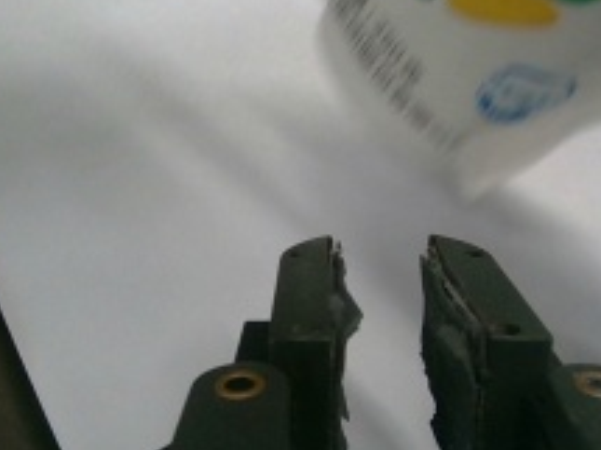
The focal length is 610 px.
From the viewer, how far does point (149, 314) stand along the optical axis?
0.550ft

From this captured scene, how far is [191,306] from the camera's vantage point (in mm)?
167

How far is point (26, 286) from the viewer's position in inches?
7.20

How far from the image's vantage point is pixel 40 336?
0.556 ft

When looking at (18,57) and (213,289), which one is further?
(18,57)

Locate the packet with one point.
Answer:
(577,15)

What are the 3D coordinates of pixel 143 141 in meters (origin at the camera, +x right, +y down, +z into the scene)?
(-0.055, -0.030, 0.220)

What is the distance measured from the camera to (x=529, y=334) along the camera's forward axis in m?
0.072

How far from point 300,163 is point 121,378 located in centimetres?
8.6

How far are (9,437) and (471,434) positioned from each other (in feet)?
0.833

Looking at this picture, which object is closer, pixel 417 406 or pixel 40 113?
pixel 417 406

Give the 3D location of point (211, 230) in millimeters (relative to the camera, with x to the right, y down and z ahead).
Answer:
(-27, 2, 185)

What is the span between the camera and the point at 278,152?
8.00 inches

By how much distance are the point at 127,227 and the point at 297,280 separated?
11.5cm

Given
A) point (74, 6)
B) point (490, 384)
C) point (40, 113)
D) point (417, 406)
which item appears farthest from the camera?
point (74, 6)

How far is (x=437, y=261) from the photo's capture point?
94 millimetres

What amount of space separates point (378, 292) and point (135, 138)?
0.113 metres

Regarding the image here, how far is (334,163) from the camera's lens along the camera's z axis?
19.5cm
